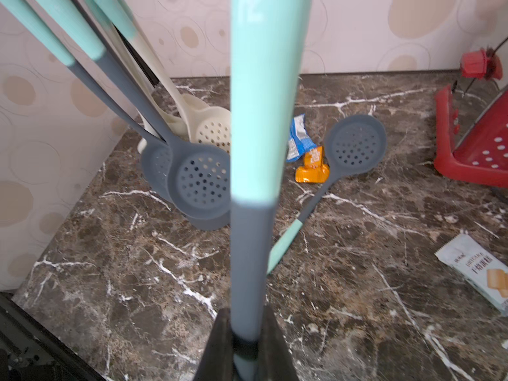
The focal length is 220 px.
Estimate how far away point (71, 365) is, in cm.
38.6
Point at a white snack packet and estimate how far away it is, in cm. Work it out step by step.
Pixel: (483, 272)
Edges: (473, 286), (496, 258)
Span in pixels = √((496 - 473)² + (286 - 258)²) = 36 px
True span ≈ 4.7 cm
Depth = focal length · true span / span in pixels = 220 · 4.7 / 36 = 28.7 cm
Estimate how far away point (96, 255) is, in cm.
48.8
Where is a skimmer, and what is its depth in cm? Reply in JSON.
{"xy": [255, 118], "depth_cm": 4.6}
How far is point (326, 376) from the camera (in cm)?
28.5
